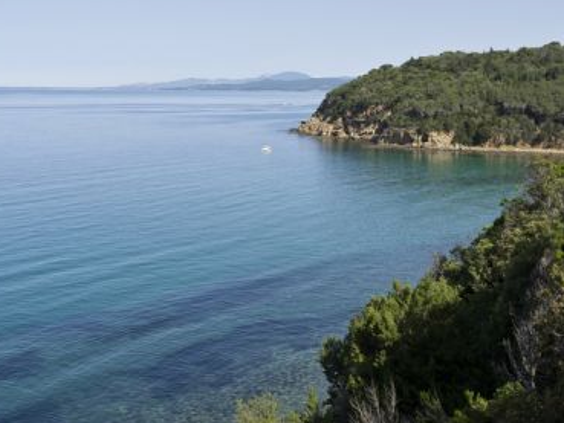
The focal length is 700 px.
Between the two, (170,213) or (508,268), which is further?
(170,213)

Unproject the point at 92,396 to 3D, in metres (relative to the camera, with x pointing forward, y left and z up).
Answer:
(34.03, 8.88, -8.60)

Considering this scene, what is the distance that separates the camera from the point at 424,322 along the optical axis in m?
27.6

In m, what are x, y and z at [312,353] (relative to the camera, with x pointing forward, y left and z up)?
(38.85, -1.67, -7.63)

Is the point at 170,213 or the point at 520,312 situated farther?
the point at 170,213

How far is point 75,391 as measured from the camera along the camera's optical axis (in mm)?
34510

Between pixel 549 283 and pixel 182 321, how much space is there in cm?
2628

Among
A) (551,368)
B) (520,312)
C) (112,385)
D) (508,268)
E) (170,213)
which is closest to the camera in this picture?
(551,368)

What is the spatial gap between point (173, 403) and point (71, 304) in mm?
14759

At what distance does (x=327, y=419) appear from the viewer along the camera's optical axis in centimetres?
2451

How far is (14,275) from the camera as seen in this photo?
49.8 metres

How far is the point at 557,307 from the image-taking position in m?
18.2

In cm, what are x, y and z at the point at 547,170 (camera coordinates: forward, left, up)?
(4415, -1687, 263)

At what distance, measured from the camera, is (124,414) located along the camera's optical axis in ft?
106

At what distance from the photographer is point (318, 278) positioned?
52.4 metres

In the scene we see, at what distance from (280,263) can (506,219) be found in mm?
20581

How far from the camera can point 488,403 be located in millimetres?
17072

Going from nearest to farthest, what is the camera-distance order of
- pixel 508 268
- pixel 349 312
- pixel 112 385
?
pixel 508 268
pixel 112 385
pixel 349 312

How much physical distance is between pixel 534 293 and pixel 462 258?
607 inches

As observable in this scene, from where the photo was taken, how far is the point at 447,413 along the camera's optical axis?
72.8 feet

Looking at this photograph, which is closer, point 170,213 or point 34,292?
point 34,292

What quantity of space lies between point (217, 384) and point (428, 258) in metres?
27.2

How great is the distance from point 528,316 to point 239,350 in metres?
20.9
